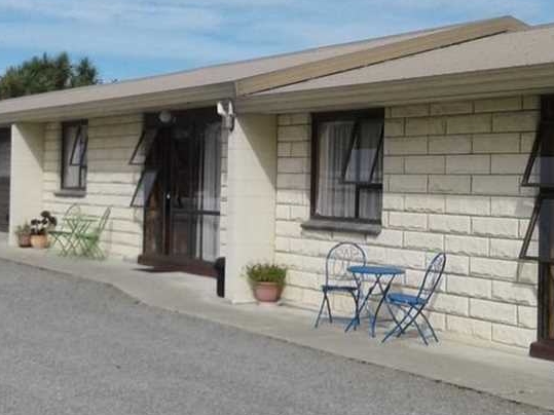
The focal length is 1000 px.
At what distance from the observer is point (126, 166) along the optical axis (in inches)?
627

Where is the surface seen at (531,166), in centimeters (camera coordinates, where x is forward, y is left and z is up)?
(892, -224, 36)

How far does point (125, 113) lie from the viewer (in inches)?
609

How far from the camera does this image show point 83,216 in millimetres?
17144

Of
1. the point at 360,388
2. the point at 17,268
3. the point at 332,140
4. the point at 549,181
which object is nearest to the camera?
the point at 360,388

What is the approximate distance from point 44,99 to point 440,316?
1423 cm

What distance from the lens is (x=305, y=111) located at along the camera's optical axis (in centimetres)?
1151

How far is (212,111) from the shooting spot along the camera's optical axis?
1392cm

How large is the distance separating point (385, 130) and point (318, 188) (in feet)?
4.77

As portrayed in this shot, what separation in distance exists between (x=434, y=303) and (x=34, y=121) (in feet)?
34.5

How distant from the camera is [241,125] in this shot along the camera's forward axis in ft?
38.8

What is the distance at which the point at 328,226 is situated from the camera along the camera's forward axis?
448 inches

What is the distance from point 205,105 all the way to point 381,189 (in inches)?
138

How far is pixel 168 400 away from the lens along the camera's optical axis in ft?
22.5

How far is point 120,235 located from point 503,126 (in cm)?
836

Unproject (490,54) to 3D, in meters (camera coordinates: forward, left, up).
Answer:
(10.21, -2.16, 1.55)

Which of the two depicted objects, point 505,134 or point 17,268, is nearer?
point 505,134

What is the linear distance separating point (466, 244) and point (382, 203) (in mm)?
1316

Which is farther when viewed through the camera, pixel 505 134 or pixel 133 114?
pixel 133 114

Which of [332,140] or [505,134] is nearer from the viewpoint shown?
[505,134]

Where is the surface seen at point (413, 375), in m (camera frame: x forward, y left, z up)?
(8.03, -1.08, -1.33)

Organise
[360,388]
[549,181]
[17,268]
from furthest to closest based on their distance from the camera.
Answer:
1. [17,268]
2. [549,181]
3. [360,388]

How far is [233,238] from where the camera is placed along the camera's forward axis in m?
11.8
